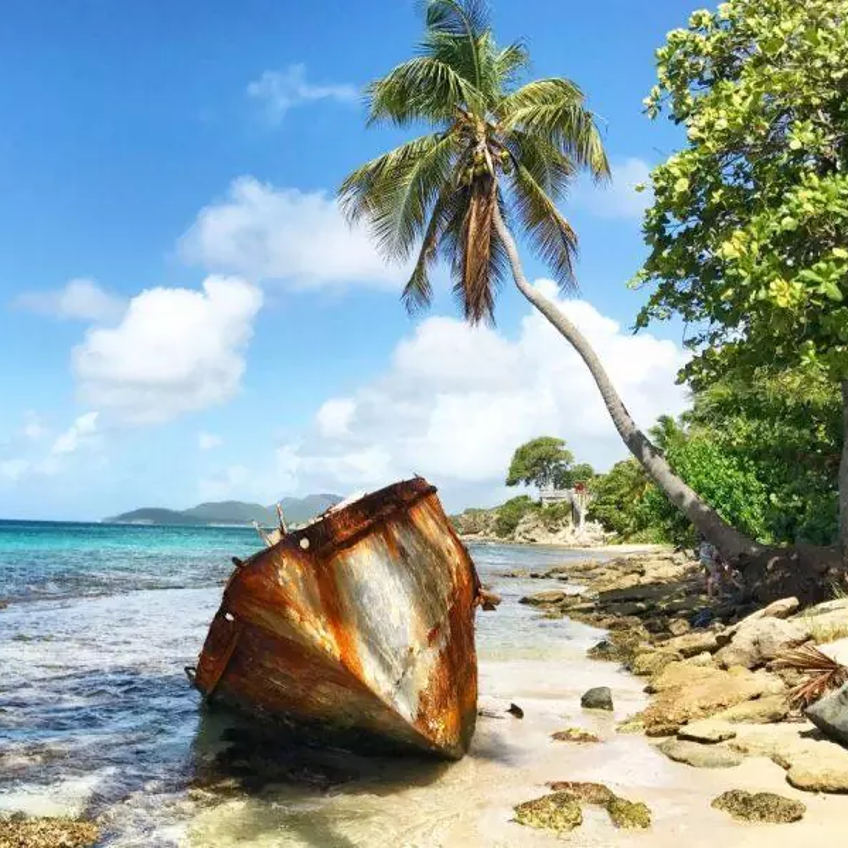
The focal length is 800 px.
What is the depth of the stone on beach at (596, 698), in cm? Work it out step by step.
Opposite edges: (580, 698), (612, 698)
Real span: about 32.1 cm
Span in pixels = 612 - 580 = 32 px
Depth = focal length * real span / span in pixels = 800 * 32.1 / 32 = 802.5 cm
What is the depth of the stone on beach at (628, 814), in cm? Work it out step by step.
Opposite edges: (605, 808), (651, 821)
Real span: about 28.3 cm
Span in pixels = sqrt((651 - 605)^2 + (821 - 808)^2) = 48 px
Depth = focal length * real span / span in pixels = 800 * 28.3 / 48 = 471.7 cm
